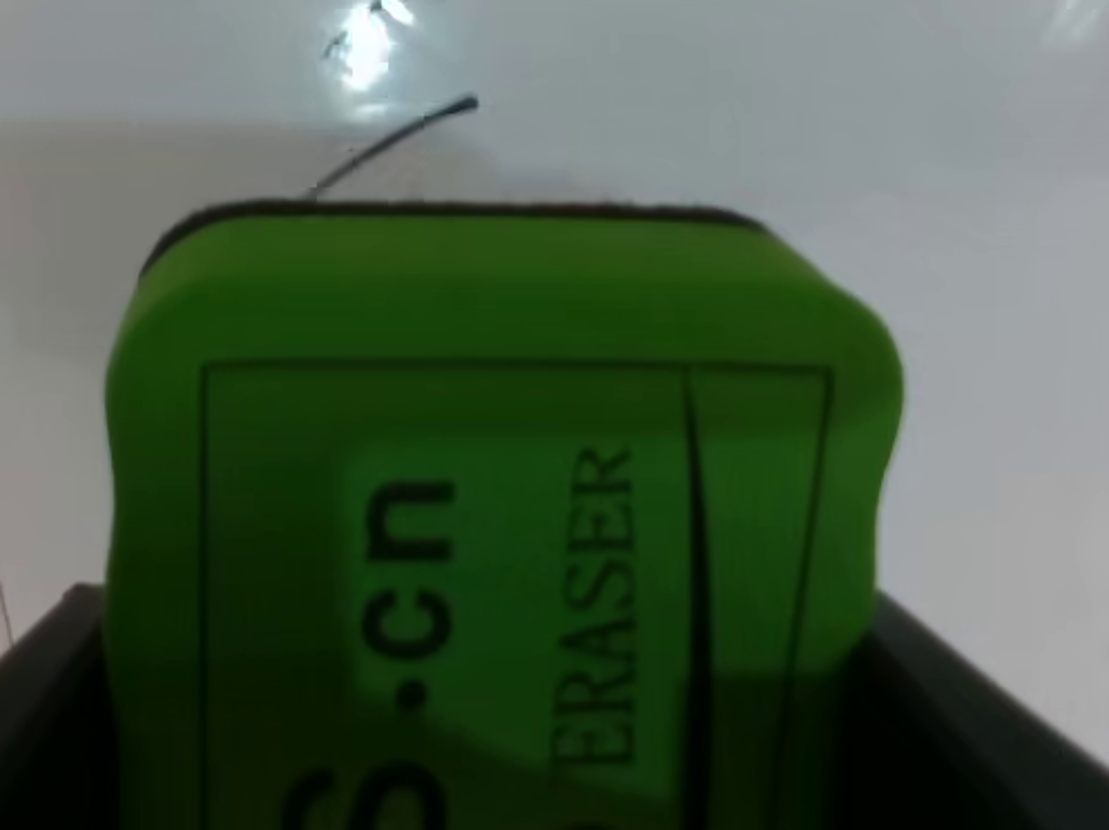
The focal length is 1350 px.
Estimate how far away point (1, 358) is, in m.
0.250
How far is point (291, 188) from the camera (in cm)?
25.4
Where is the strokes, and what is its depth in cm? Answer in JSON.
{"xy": [396, 141], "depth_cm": 25.5}
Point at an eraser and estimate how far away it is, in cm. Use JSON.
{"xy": [503, 520], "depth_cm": 9.5}
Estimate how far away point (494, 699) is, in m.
0.099
